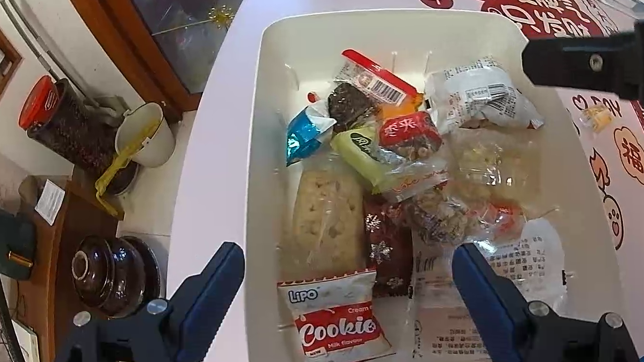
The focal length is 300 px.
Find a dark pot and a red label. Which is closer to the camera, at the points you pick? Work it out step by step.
Dark pot: pixel (106, 270), depth ≈ 62.4 cm
Red label: pixel (407, 127), depth ≈ 20.3 cm
Depths: 20.3 < 62.4
Closer to the camera: red label
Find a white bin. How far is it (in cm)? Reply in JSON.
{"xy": [270, 112], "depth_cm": 21.9}
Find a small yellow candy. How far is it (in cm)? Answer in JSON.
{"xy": [597, 119], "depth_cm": 26.2}
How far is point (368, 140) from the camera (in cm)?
23.0
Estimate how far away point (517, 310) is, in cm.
6.8
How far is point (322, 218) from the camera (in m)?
0.208
